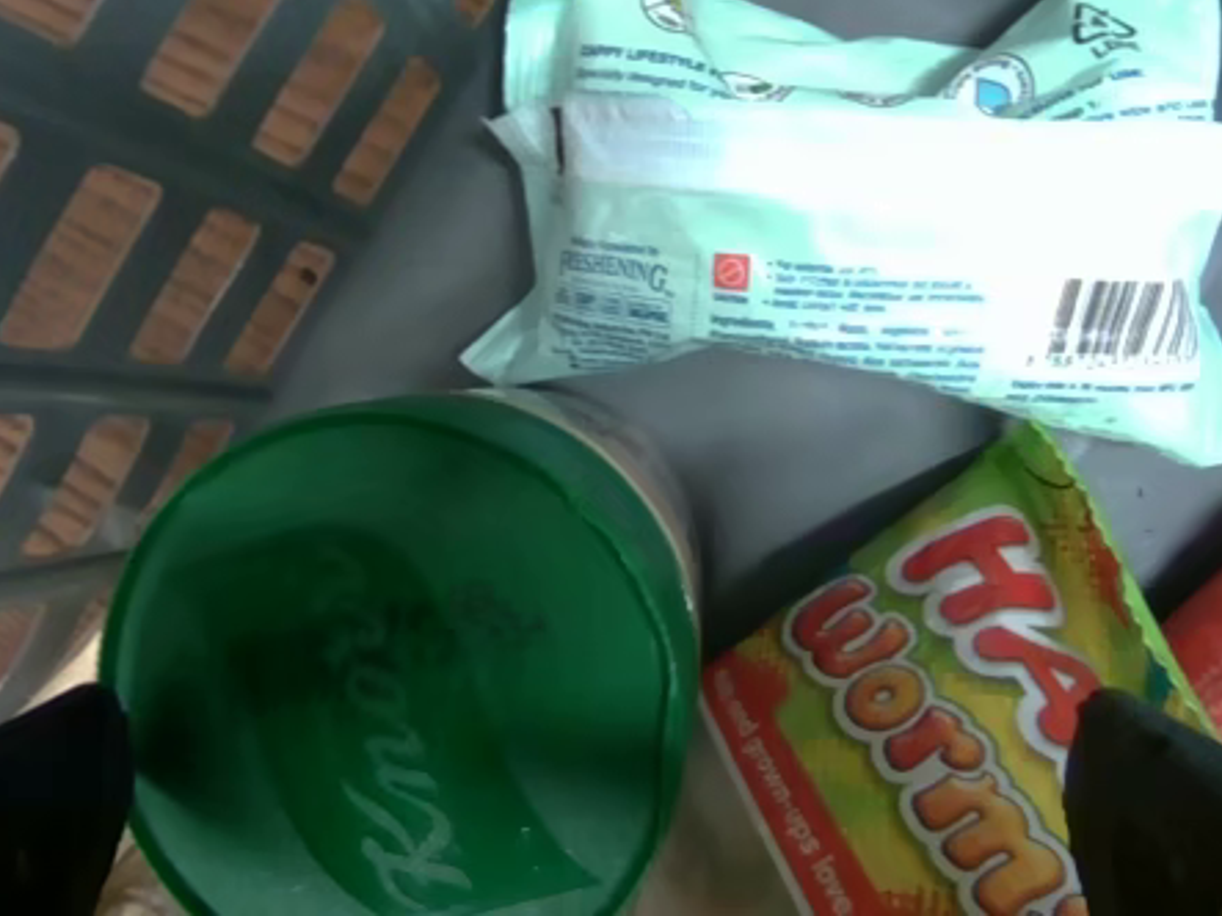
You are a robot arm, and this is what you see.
Operator: Using screen coordinates where y increases downward, is the dy needed to move a cursor from the barcode to the crinkled packet near [892, 704] positive or negative?
Robot: positive
Operator: Shifting my gaze from the crinkled packet near [892, 704] to the barcode in this shot, do my eyes move right or left?
Robot: right
Operator: To keep the crinkled packet near [892, 704] in view, which half of the photo should you cover, the left or right?
Robot: left
Operator: Is the claim 'the barcode is not on the right side of the photo' correct?
Robot: no
